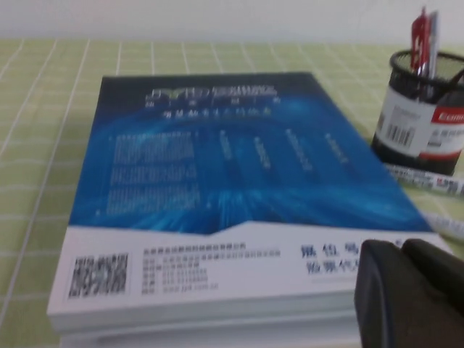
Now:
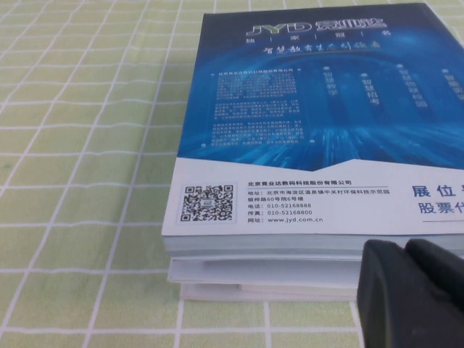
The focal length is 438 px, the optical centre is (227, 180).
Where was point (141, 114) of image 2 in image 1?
[34, 176]
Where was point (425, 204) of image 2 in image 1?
[312, 264]
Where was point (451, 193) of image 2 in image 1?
[335, 252]
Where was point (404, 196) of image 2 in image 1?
[294, 257]
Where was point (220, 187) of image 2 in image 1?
[113, 257]
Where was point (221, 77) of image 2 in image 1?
[119, 140]
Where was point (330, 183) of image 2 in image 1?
[226, 246]
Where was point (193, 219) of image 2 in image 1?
[82, 294]
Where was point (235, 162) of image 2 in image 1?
[131, 229]
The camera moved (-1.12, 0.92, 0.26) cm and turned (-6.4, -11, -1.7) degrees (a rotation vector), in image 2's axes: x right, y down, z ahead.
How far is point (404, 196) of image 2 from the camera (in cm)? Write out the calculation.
In image 1: (294, 257)
Lens distortion: small
Corrected for the turn = (294, 257) rotated by (6.4, 11, 1.7) degrees = (381, 213)
Parallax in x = 381 − 404 = -23 px
Pixels from centre = 381 − 227 = 154 px
Depth = (focal length × move right − pixels from centre × move ahead) ÷ parallax = (438 × (-1.12) − 154 × 0.26) ÷ (-23) = (-490.56 − 40.04) ÷ (-23) = -530.6 ÷ (-23) = 23.1 cm
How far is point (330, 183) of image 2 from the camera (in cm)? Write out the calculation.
In image 1: (226, 246)
Lens distortion: small
Corrected for the turn = (226, 246) rotated by (6.4, 11, 1.7) degrees = (309, 198)
Parallax in x = 309 − 330 = -21 px
Pixels from centre = 309 − 227 = 82 px
Depth = (focal length × move right − pixels from centre × move ahead) ÷ parallax = (438 × (-1.12) − 82 × 0.26) ÷ (-21) = (-490.56 − 21.32) ÷ (-21) = -511.88 ÷ (-21) = 24.4 cm
